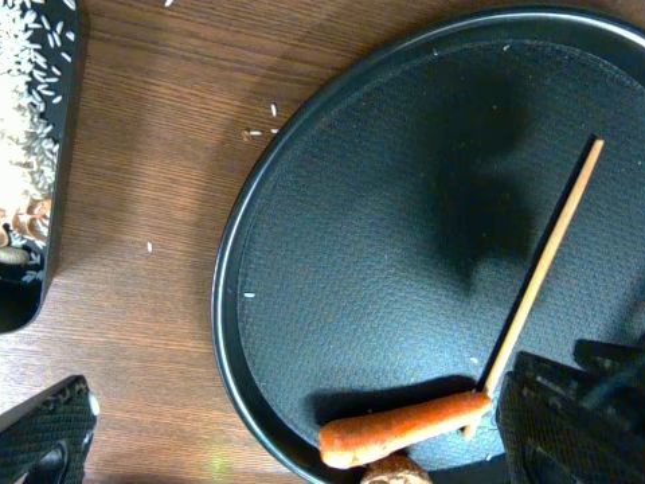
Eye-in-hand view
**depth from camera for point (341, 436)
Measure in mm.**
307 mm.

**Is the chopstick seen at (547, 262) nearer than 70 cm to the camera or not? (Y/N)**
Y.

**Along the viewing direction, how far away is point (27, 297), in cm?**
24.8 cm.

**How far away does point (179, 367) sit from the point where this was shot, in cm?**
29.5 cm.

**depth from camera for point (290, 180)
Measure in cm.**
26.0 cm.

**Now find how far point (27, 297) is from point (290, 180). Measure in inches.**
6.7 in.

